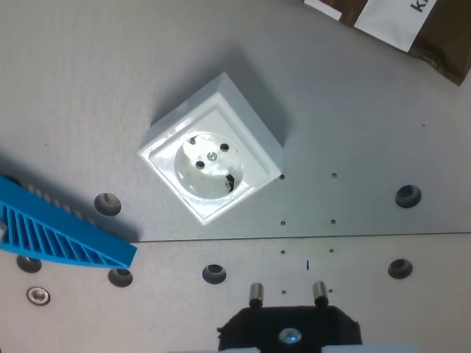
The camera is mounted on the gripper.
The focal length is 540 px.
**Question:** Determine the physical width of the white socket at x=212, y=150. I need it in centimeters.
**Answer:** 7.0 cm

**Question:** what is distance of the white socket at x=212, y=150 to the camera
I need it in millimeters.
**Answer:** Estimated at 323 mm.

